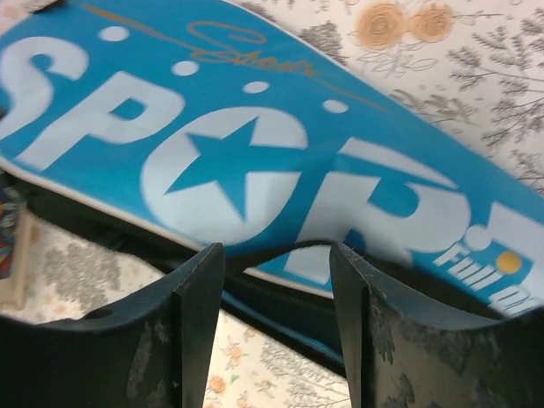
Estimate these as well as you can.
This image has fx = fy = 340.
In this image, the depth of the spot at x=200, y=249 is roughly 20 centimetres.
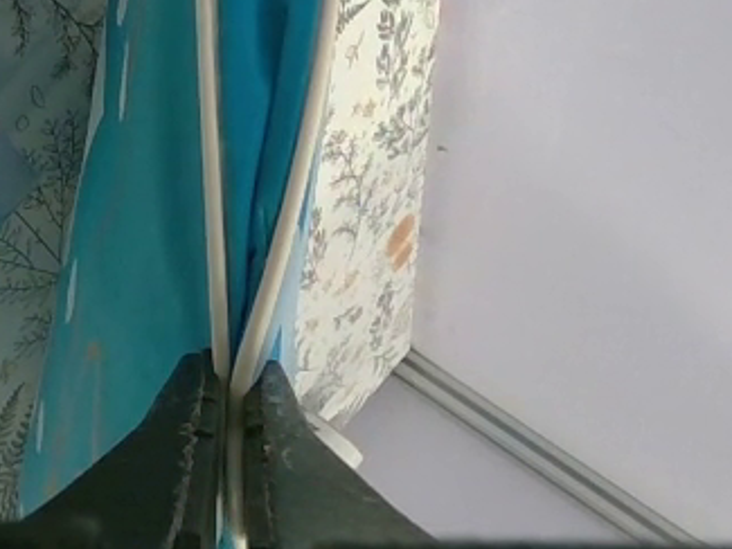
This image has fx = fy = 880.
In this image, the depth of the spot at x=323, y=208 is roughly 57 centimetres.
